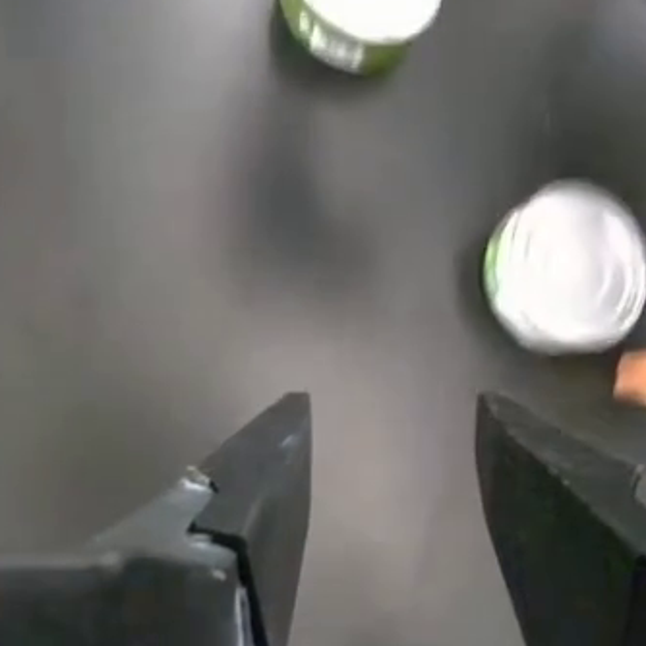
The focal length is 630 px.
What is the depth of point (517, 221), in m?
0.328
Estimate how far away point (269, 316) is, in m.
0.311
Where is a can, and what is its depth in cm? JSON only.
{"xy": [565, 265], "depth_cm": 32.6}
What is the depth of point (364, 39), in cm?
32.0
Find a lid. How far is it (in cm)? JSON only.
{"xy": [376, 4], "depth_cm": 32.0}
